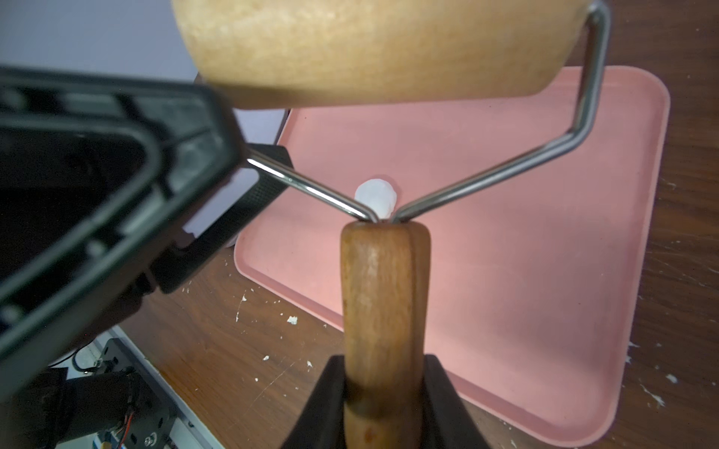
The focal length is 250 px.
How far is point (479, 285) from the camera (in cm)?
21.9
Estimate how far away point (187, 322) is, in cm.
34.7
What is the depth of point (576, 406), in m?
0.173
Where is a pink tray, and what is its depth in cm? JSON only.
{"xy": [537, 245], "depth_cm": 21.1}
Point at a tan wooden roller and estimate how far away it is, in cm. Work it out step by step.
Location: (285, 53)
Edges: (190, 54), (568, 54)
Apparent span = 568 − 190 = 378 px
True span ≈ 9.1 cm
Depth = focal length × true span ÷ apparent span = 250 × 9.1 ÷ 378 = 6.0 cm
